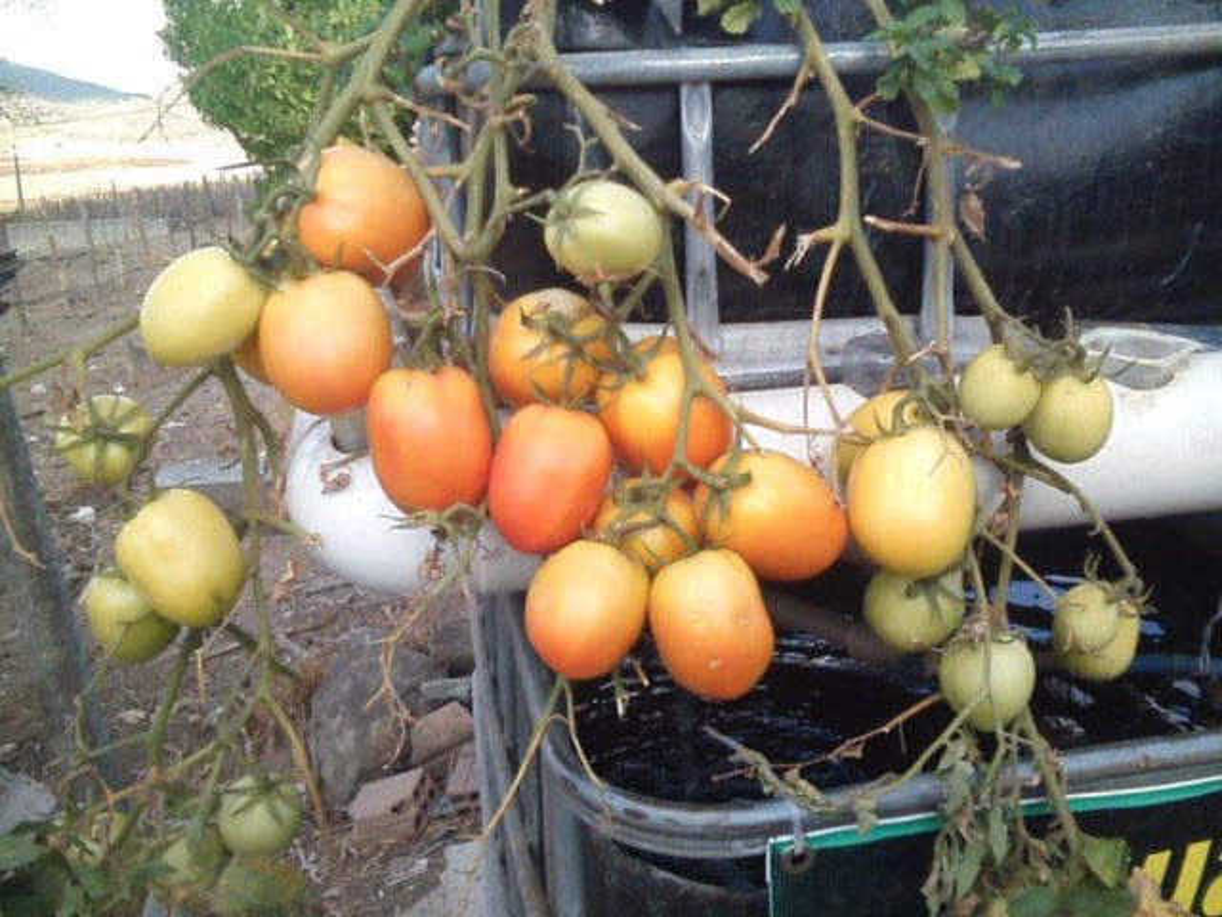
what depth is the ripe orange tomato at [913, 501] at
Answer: About 82.7 centimetres from the camera.
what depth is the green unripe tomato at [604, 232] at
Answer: About 80.5 centimetres from the camera.
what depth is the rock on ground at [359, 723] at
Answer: About 256.2 centimetres from the camera.
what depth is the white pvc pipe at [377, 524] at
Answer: About 94.7 centimetres from the camera.
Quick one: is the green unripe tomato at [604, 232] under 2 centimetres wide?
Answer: no
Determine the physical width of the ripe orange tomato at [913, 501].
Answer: Somewhere near 6.0 centimetres.
